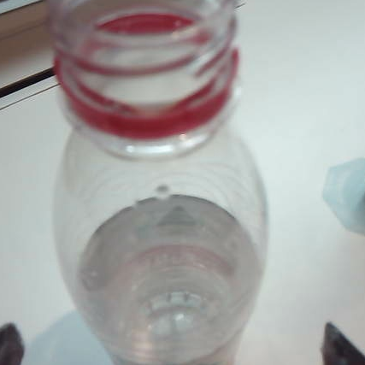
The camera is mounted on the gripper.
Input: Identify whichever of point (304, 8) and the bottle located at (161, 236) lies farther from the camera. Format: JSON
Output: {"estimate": "point (304, 8)"}
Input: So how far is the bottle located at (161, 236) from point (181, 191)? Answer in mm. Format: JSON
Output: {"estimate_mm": 44}
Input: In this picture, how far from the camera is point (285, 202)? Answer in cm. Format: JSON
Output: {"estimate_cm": 30.9}
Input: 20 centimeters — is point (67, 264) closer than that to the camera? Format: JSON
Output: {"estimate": false}
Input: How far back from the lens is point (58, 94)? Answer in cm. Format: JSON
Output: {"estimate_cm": 39.4}
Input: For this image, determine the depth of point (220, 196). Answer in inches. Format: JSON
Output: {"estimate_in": 12.3}
